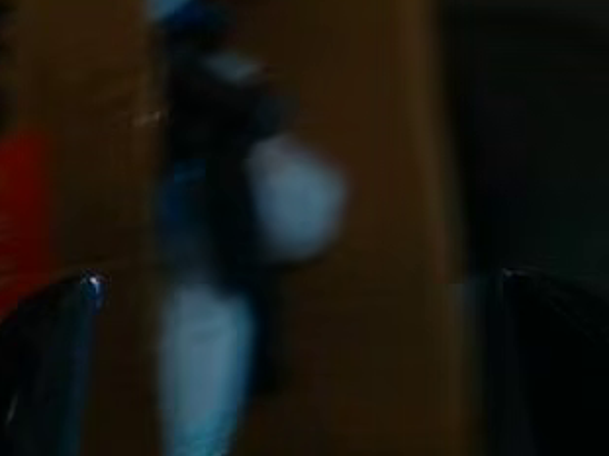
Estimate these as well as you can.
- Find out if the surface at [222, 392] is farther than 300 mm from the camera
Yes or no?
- Yes
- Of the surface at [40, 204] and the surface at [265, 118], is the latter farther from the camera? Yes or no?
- Yes
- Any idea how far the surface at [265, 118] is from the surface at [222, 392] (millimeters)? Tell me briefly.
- Looks like 165 mm.
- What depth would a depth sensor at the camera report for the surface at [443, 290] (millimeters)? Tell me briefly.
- 567 mm, roughly.
